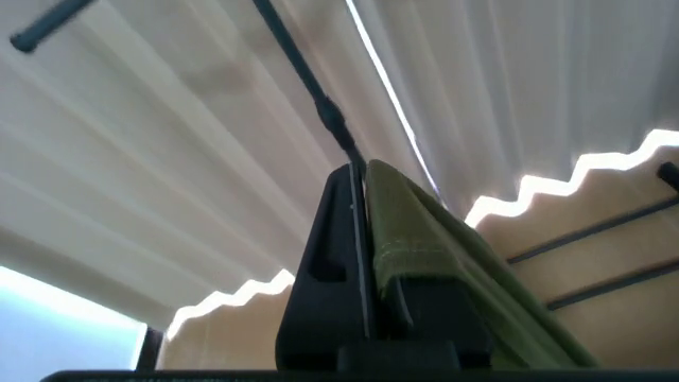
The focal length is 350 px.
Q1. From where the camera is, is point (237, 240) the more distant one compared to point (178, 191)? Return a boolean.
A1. true

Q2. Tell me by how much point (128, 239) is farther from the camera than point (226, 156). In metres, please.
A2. approx. 0.209 meters

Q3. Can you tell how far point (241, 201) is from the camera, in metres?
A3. approx. 1.059 meters

